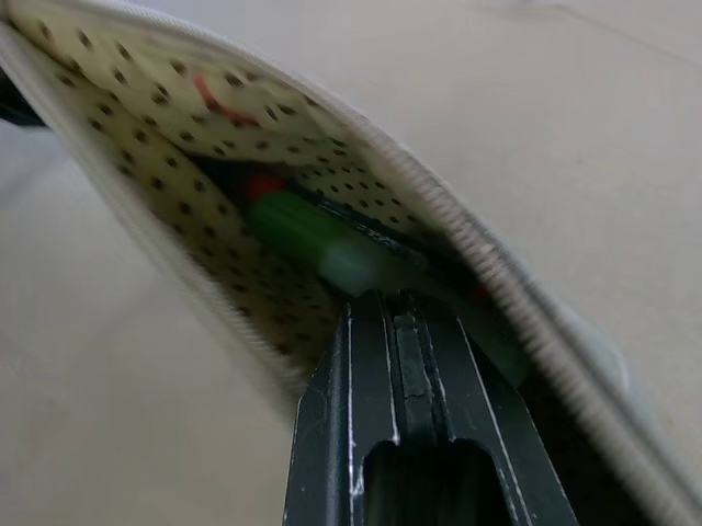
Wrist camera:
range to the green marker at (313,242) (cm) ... 12.1
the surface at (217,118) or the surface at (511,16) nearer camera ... surface at (217,118)
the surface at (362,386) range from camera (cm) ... 6.3
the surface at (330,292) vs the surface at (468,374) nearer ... surface at (468,374)
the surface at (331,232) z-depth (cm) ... 12.1
